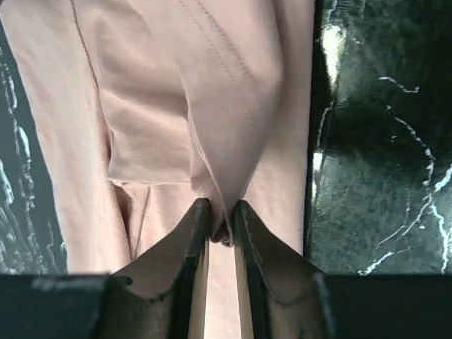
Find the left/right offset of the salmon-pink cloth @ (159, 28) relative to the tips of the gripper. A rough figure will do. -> 25mm to the left
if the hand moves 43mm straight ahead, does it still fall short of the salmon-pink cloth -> Yes
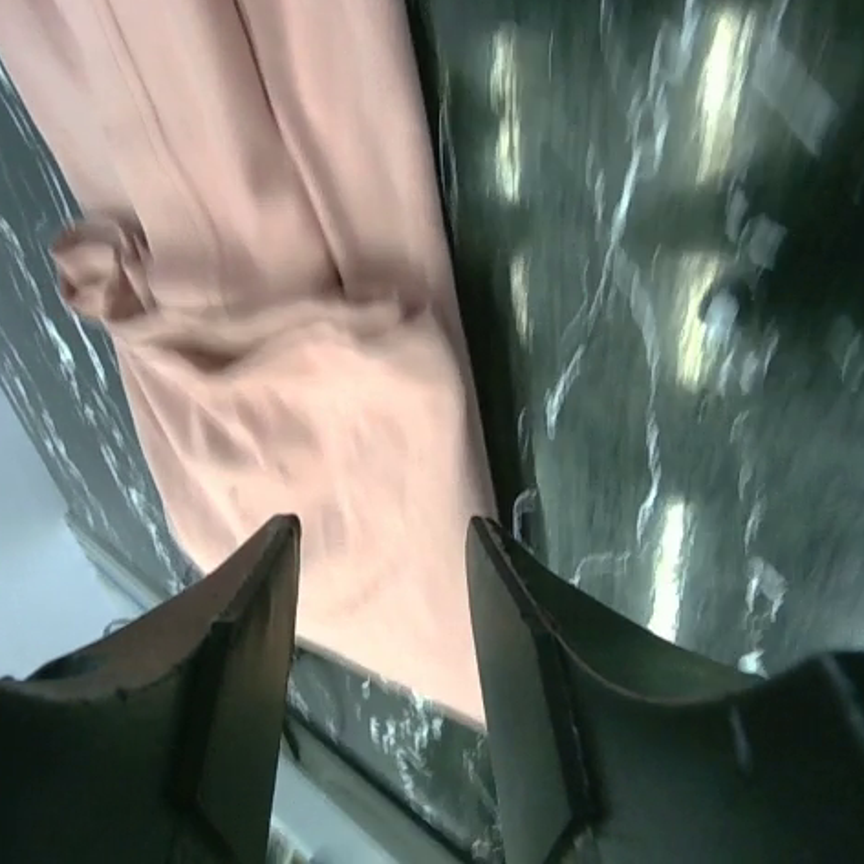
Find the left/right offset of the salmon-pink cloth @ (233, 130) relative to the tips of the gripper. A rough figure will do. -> 40mm to the left
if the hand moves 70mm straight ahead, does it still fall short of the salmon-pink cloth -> Yes
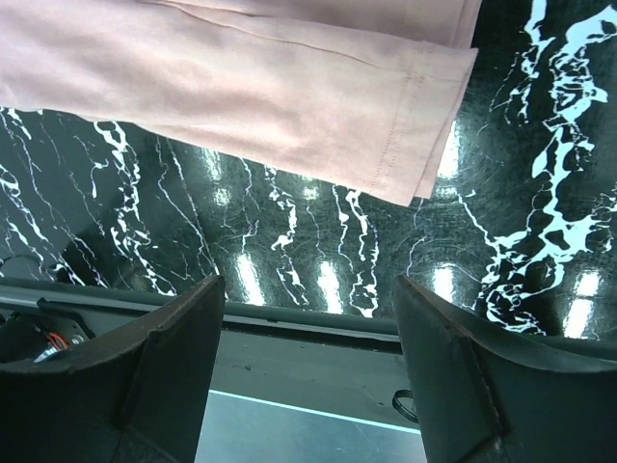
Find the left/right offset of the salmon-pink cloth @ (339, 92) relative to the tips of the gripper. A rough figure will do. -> 18mm to the right
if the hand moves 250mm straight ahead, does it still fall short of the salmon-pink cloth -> No
